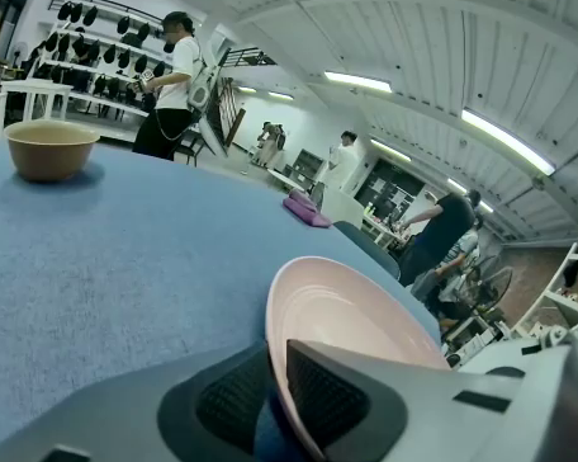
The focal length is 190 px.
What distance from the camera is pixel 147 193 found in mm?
202

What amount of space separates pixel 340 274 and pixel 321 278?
29mm

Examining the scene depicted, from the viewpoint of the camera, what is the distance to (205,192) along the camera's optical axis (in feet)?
0.998

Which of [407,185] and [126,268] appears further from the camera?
[407,185]

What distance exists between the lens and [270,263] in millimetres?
229

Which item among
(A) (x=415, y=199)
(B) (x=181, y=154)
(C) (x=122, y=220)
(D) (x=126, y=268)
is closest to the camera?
(D) (x=126, y=268)

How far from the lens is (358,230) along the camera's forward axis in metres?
0.656

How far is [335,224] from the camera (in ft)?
2.277

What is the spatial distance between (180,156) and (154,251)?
10.366ft

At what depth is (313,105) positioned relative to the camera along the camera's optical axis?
4.520 meters

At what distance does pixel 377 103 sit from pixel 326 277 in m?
4.197

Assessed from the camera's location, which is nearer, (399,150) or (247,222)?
(247,222)

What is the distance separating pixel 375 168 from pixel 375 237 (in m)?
2.843

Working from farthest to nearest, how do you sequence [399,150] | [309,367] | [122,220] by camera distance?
[399,150]
[122,220]
[309,367]

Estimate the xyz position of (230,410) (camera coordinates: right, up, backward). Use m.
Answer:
(-0.025, -0.080, -0.062)

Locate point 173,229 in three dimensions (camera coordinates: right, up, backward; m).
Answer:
(-0.119, 0.003, -0.177)

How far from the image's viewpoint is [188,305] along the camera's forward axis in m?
0.118

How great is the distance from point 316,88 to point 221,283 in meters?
4.989

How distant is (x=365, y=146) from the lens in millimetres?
4551

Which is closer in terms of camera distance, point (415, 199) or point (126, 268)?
point (126, 268)

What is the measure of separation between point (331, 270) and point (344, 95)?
4.612 m

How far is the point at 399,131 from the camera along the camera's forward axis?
372.0 cm

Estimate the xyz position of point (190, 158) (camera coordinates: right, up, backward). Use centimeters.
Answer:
(-151.7, 117.2, -270.5)
